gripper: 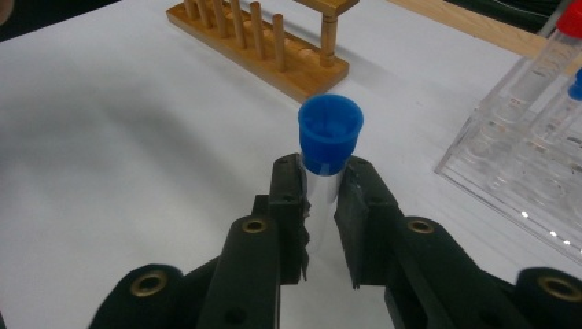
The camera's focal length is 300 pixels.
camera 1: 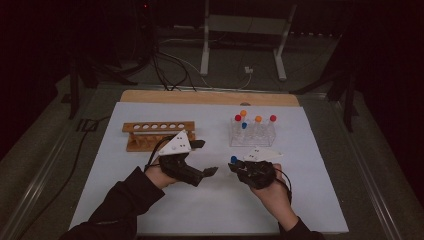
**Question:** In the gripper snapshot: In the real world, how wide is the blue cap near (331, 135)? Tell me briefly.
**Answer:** That'd be about 1.4 centimeters.

